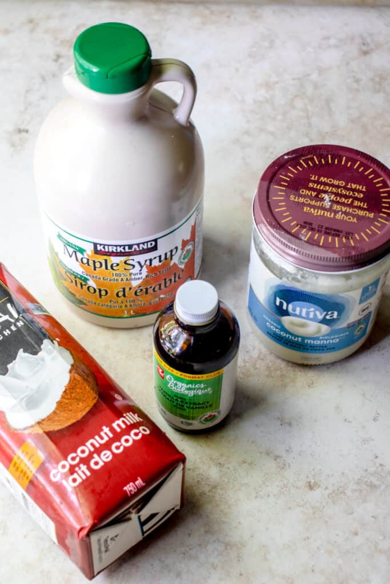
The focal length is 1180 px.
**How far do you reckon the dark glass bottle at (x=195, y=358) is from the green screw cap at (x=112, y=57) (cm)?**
Approx. 19.2 centimeters

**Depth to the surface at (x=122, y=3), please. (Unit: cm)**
Approx. 106.2 centimeters

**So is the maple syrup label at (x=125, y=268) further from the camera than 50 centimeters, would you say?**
Yes

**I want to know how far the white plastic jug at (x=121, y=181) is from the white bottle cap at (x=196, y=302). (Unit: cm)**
Approx. 9.4 centimeters

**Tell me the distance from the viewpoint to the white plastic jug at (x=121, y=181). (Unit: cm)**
Approx. 74.8 centimeters

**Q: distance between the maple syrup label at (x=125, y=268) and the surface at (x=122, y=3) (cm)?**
Approx. 36.5 centimeters

